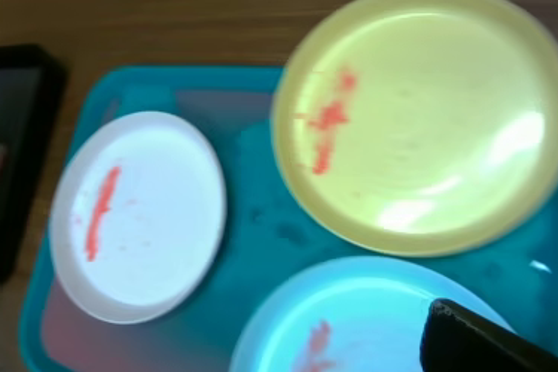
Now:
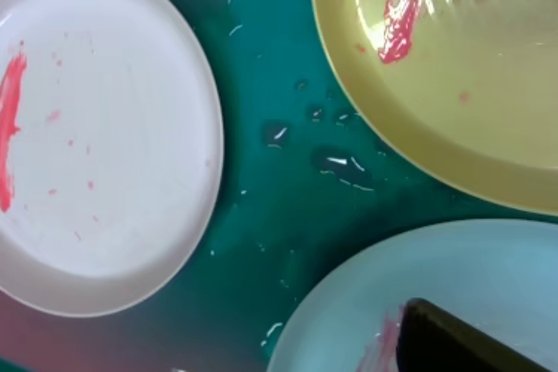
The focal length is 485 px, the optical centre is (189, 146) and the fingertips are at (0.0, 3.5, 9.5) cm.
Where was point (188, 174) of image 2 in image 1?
[203, 238]
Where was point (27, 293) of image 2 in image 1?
[94, 309]
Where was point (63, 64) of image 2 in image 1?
[141, 173]
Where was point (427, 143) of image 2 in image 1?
[336, 217]
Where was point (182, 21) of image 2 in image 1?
[210, 149]
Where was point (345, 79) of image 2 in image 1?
[292, 182]
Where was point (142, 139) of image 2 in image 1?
[180, 217]
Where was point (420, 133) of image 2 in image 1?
[332, 212]
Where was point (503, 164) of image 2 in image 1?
[375, 229]
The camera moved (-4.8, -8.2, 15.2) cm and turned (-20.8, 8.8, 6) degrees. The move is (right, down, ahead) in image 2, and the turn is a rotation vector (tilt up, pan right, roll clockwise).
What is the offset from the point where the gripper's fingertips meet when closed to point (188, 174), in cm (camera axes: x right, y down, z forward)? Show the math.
Match in image 1: (203, 238)
Lens distortion: small
Corrected for the turn = (203, 238) rotated by (20.8, -8.8, -6) degrees = (128, 62)
Parallax in y = 62 - 174 = -112 px
Pixels from centre = 62 - 146 = -84 px
Depth = (focal length * move down - pixels from centre * move ahead) / parallax = (485 * (-8.2) - (-84) * 15.2) / (-112) = (-3977 - (-1276.8)) / (-112) = -2700.2 / (-112) = 24.1 cm
Right of the camera = (x - centre x) * depth / focal length = (188 - 189) * 24.1 / 485 = 0.0 cm
Down from the camera = (y - centre y) * depth / focal length = (174 - 146) * 24.1 / 485 = 1.4 cm
From the fingertips = (right, down, depth) - fingertips = (0.0, 1.4, 24.1) - (0.0, 3.5, 9.5) = (0.0, -2.1, 14.6) cm
If I closed now, would that point be between the fingertips? no
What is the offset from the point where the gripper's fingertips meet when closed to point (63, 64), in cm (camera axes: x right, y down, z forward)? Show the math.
Match in image 1: (141, 173)
Lens distortion: small
Corrected for the turn = (141, 173) rotated by (20.8, -8.8, -6) degrees = (53, 0)
Parallax in y = 0 - 64 = -64 px
Pixels from centre = 0 - 146 = -146 px
Depth = (focal length * move down - pixels from centre * move ahead) / parallax = (485 * (-8.2) - (-146) * 15.2) / (-64) = (-3977 - (-2219.2)) / (-64) = -1757.8 / (-64) = 27.5 cm
Right of the camera = (x - centre x) * depth / focal length = (63 - 189) * 27.5 / 485 = -7.1 cm
Down from the camera = (y - centre y) * depth / focal length = (64 - 146) * 27.5 / 485 = -4.6 cm
From the fingertips = (right, down, depth) - fingertips = (-7.1, -4.6, 27.5) - (0.0, 3.5, 9.5) = (-7.1, -8.1, 18.0) cm
If I closed now, would that point be between the fingertips? no
